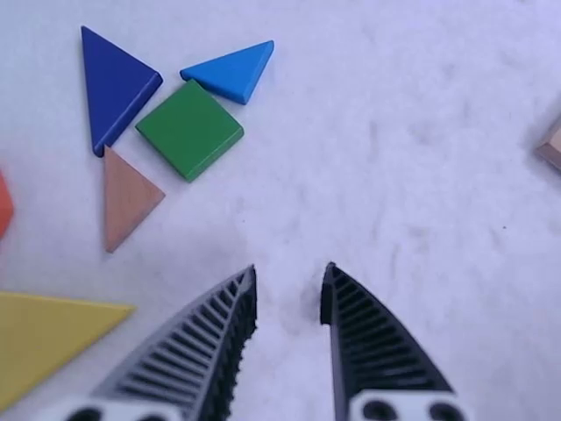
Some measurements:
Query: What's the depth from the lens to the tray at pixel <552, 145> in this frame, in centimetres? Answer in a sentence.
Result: In this image, the depth of the tray at pixel <552, 145> is roughly 18.1 centimetres.
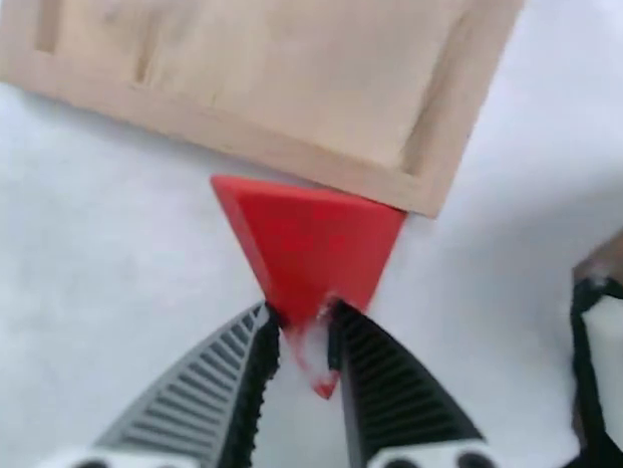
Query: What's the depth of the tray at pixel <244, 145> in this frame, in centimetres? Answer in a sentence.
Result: In this image, the depth of the tray at pixel <244, 145> is roughly 12.3 centimetres.
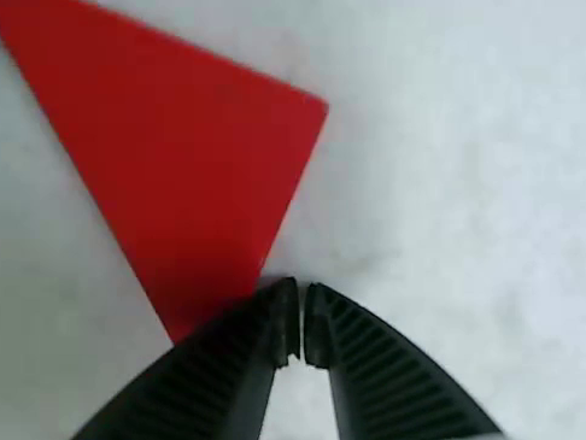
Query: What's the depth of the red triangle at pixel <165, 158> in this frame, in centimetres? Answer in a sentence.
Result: In this image, the depth of the red triangle at pixel <165, 158> is roughly 11.9 centimetres.
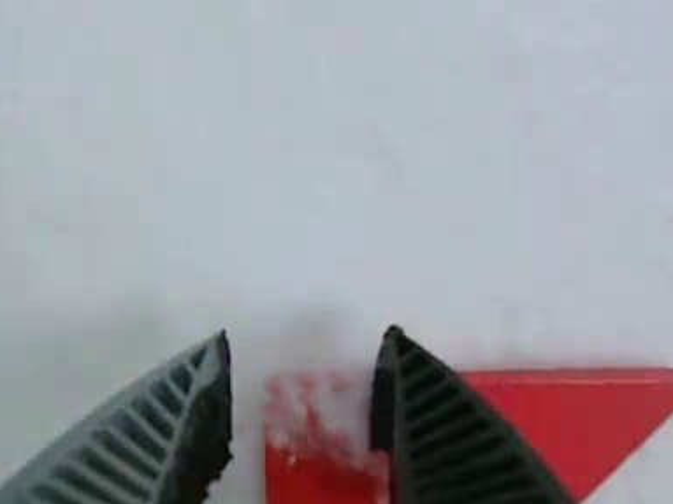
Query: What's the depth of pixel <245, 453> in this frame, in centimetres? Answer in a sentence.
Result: In this image, the depth of pixel <245, 453> is roughly 16.3 centimetres.
